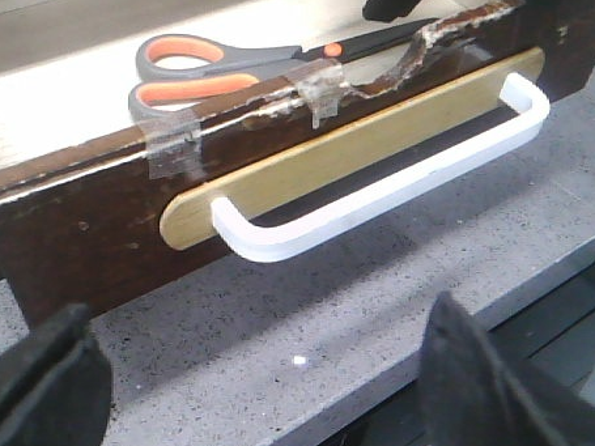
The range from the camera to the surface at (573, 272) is 46.1 centimeters.
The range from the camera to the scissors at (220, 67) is 33.4 centimeters.
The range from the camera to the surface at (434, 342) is 10.9 centimeters.
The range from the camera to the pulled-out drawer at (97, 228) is 21.8 centimeters.
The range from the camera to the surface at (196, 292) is 39.8 centimeters.
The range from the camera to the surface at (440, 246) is 42.7 centimeters.
